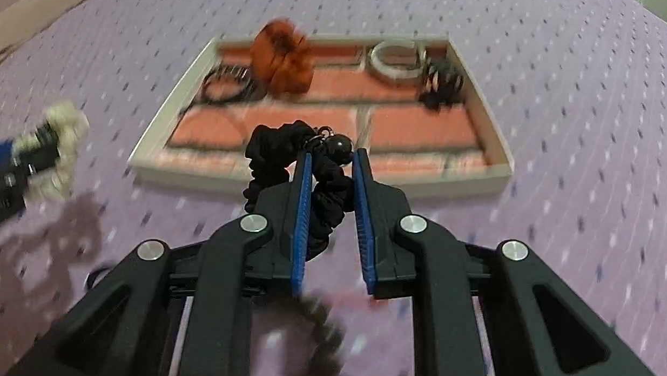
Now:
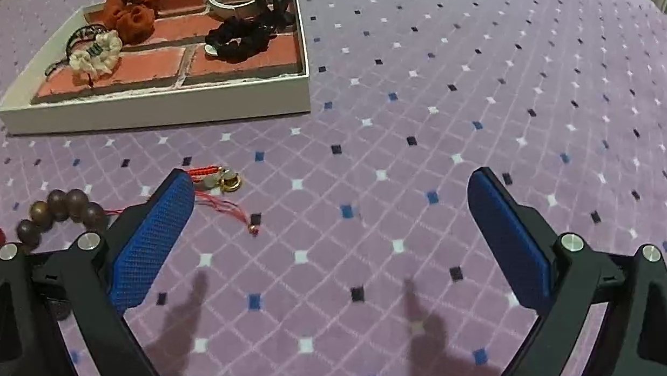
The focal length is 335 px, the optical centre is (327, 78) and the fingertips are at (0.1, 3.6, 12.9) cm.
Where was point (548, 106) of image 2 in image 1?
[664, 193]
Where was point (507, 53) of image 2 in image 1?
[633, 139]
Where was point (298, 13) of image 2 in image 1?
[477, 95]
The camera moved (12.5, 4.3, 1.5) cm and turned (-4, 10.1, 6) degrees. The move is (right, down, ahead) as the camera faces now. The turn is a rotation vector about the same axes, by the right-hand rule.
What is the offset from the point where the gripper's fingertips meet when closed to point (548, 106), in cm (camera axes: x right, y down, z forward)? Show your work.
In image 1: (664, 193)
Lens distortion: too large to triangulate
Depth by eye: about 23.7 cm
Right of the camera: about 18.7 cm
Down from the camera: about 2.4 cm
Offset = (right, down, depth) - fingertips = (18.7, 2.4, 23.7) - (0.1, 3.6, 12.9) = (18.6, -1.2, 10.8) cm
If I closed now, would that point be between the fingertips? no
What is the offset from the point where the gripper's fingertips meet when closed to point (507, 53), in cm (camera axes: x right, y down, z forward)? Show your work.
In image 1: (633, 139)
Lens distortion: too large to triangulate
Depth by eye: about 30.5 cm
Right of the camera: about 18.3 cm
Down from the camera: about -2.5 cm
Offset = (right, down, depth) - fingertips = (18.3, -2.5, 30.5) - (0.1, 3.6, 12.9) = (18.2, -6.1, 17.6) cm
If I closed now, would that point be between the fingertips? no
